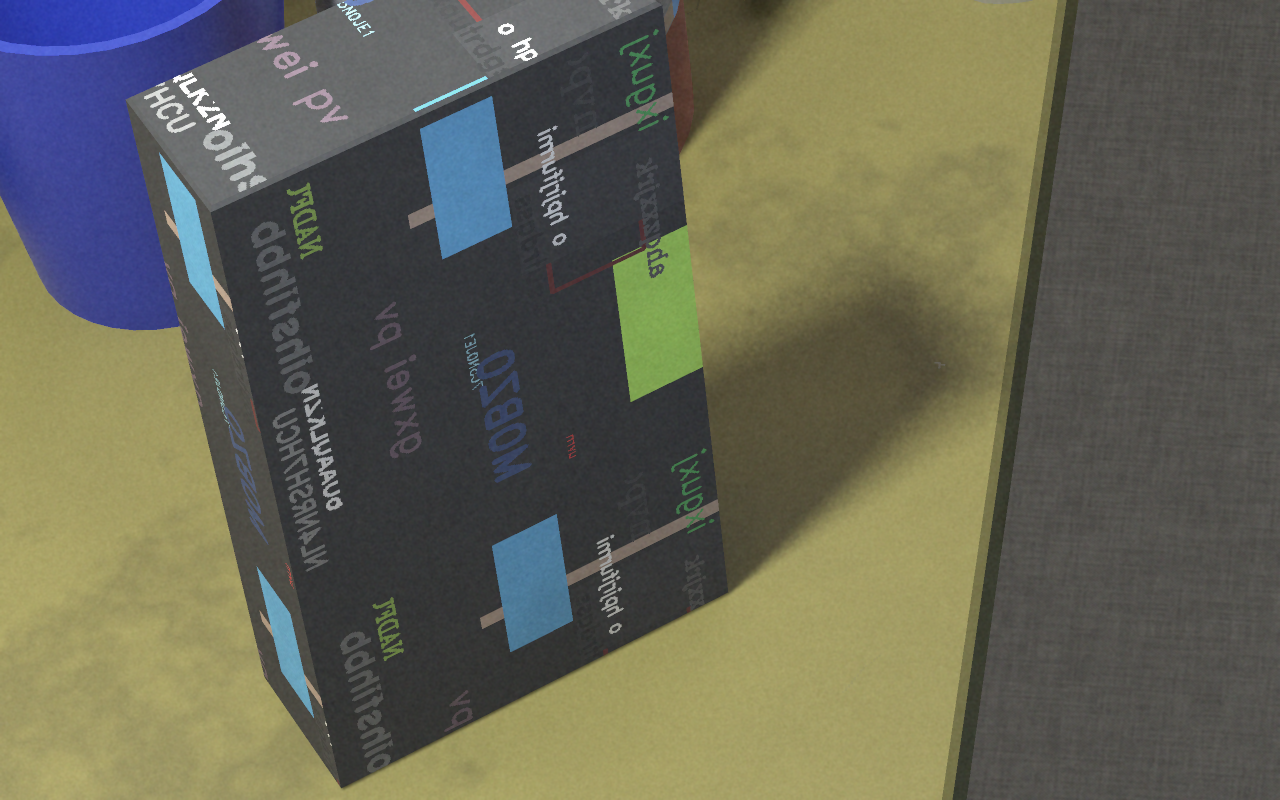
Seen from the camera, the box at (440,350) lies at a depth of 86cm.
In camera coordinates, the spot at pixel (595,509) has a depth of 92cm.
From the lens, the spot at pixel (385,737) is about 93cm away.
Comparing the spot at pixel (890,465) with the spot at pixel (412,163), the object at greater depth is the spot at pixel (890,465).
From the lens, the spot at pixel (145,239) is about 100cm away.
The spot at pixel (105,187) and the box at (440,350) are 16cm apart.
